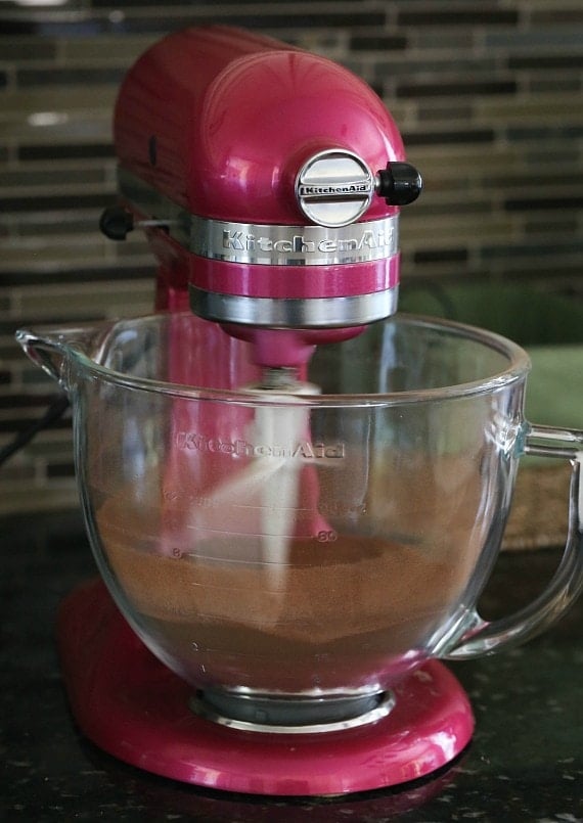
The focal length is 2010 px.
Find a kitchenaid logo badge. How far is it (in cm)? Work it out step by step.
Location: (307, 243)
Opposite edges: (223, 243), (393, 241)
Span in pixels = sqrt((393 - 223)^2 + (243 - 241)^2) = 170 px
Actual span: about 8.5 cm
Distance = focal length * actual span / span in pixels = 2010 * 8.5 / 170 = 100.5 cm
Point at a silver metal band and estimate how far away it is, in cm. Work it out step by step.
Location: (263, 235)
Opposite edges: (122, 194), (394, 254)
Span in pixels = sqrt((394 - 122)^2 + (254 - 194)^2) = 279 px
Actual span: about 14.0 cm
Distance = focal length * actual span / span in pixels = 2010 * 14.0 / 279 = 100.9 cm
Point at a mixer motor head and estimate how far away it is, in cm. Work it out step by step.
Location: (261, 189)
Opposite edges: (163, 39), (356, 333)
Span in pixels = sqrt((356 - 163)^2 + (333 - 39)^2) = 352 px
Actual span: about 17.8 cm
Distance = focal length * actual span / span in pixels = 2010 * 17.8 / 352 = 101.6 cm
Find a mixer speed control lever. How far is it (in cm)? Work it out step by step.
Location: (125, 223)
Opposite edges: (99, 222), (169, 224)
Span in pixels = sqrt((169 - 99)^2 + (224 - 222)^2) = 70 px
Actual span: about 4.0 cm
Distance = focal length * actual span / span in pixels = 2010 * 4.0 / 70 = 114.9 cm
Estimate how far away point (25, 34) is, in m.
1.503
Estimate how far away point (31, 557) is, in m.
1.459
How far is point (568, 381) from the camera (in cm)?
141.2
